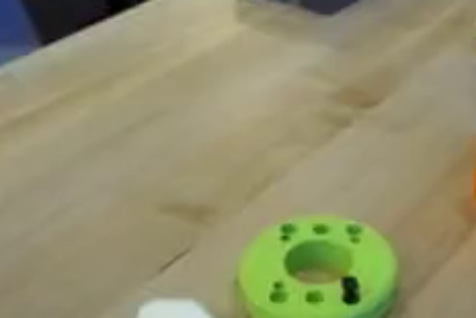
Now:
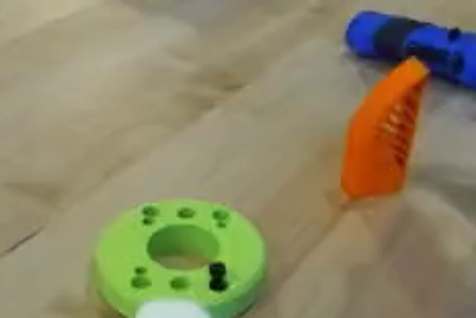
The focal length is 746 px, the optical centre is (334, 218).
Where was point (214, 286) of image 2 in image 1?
[347, 299]
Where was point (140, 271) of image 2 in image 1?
[278, 286]
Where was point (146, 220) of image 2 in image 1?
[284, 237]
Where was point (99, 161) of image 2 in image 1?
[243, 181]
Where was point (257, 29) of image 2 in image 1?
[393, 44]
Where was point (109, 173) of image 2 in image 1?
[252, 192]
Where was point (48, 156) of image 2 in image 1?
[198, 179]
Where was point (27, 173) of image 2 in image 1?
[180, 195]
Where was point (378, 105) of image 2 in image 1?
out of view
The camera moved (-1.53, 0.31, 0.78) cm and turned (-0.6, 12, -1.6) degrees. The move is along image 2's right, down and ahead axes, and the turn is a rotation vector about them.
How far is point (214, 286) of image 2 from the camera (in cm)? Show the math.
Same point in image 1: (347, 299)
Lens distortion: small
Corrected for the turn = (347, 299) rotated by (0.6, -12, 1.6) degrees = (187, 291)
Shift in x = 187 − 214 = -27 px
Pixels from centre = 187 − 334 = -147 px
Depth = (focal length × move right − pixels from centre × move ahead) / shift = (746 × (-1.53) − (-147) × 0.78) / (-27) = (-1141.38 − (-114.66)) / (-27) = -1026.72 / (-27) = 38.0 cm
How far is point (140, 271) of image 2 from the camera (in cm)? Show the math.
Same point in image 1: (278, 286)
Lens distortion: small
Corrected for the turn = (278, 286) rotated by (0.6, -12, 1.6) degrees = (114, 277)
Shift in x = 114 − 140 = -26 px
Pixels from centre = 114 − 334 = -220 px
Depth = (focal length × move right − pixels from centre × move ahead) / shift = (746 × (-1.53) − (-220) × 0.78) / (-26) = (-1141.38 − (-171.6)) / (-26) = -969.78 / (-26) = 37.3 cm
